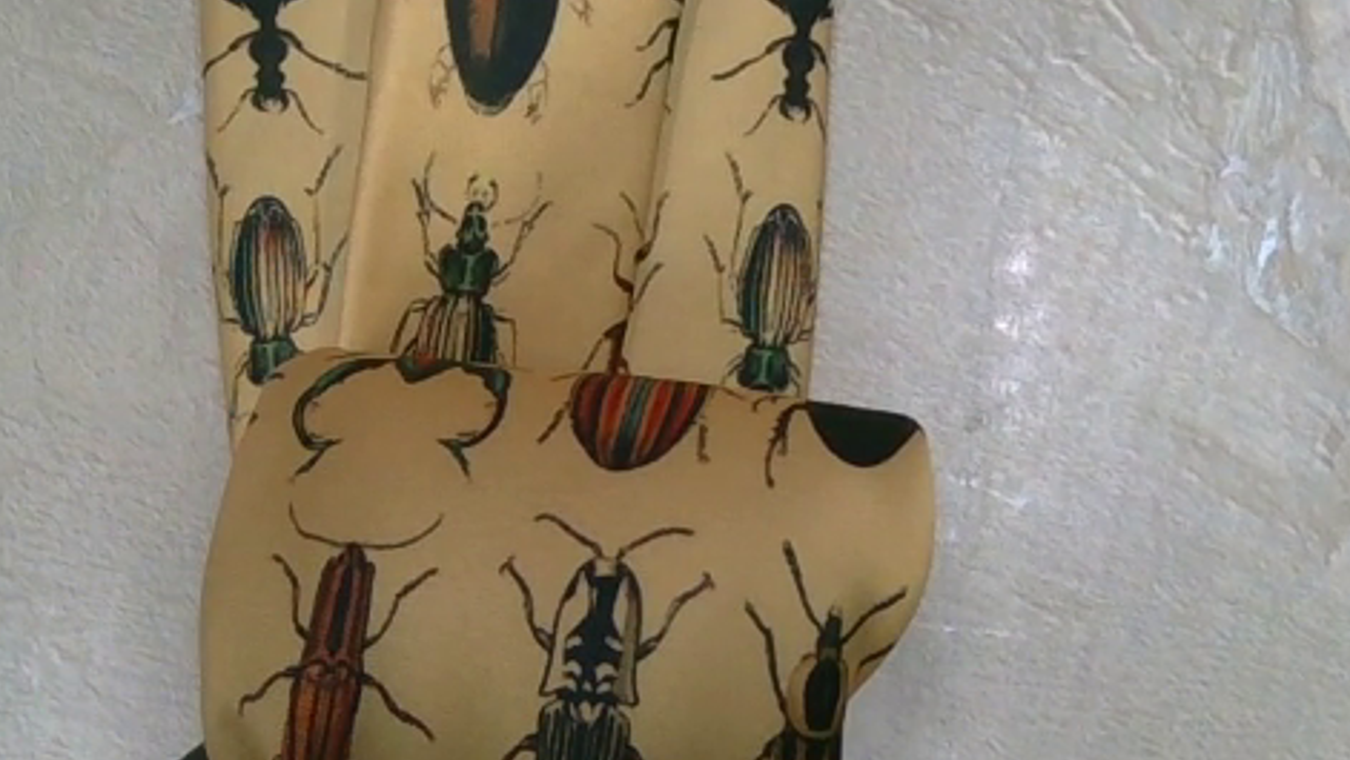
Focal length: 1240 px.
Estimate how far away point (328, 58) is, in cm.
14.2
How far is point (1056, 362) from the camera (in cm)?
15.5
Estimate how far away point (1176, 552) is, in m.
0.157
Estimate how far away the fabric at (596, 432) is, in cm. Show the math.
Actual size ~ 5.8 cm
Edge pixels: (236, 436), (916, 430)
Size in pixels = sqrt((916 - 236)**2 + (436 - 430)**2) = 680 px
Distance from the camera = focal length * actual size / size in pixels = 1240 * 5.8 / 680 = 10.6 cm
